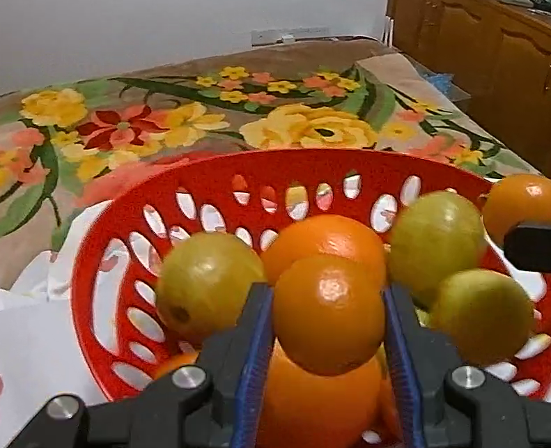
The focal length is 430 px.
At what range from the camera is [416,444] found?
0.228 ft

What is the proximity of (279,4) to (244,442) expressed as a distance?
2151 millimetres

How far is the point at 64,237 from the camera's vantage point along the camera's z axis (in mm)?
720

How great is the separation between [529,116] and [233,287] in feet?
5.253

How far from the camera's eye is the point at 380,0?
2.055 m

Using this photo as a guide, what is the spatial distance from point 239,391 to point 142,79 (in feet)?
4.090

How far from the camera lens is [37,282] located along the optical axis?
56.9 cm

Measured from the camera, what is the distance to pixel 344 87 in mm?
1187

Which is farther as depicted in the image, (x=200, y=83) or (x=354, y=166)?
(x=200, y=83)

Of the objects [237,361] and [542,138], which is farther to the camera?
[542,138]

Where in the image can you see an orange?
[330, 313]

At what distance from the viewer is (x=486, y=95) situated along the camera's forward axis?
1.594 meters

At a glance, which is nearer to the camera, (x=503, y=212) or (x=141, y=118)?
(x=503, y=212)

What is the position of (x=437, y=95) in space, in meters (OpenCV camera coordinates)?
(0.496, -0.394, 1.208)

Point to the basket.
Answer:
[106,280]

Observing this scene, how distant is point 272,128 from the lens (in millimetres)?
1016

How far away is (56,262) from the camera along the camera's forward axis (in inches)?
22.13

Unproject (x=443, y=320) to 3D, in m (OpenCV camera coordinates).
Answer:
(0.076, 0.046, 0.185)

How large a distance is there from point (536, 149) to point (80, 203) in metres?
1.542
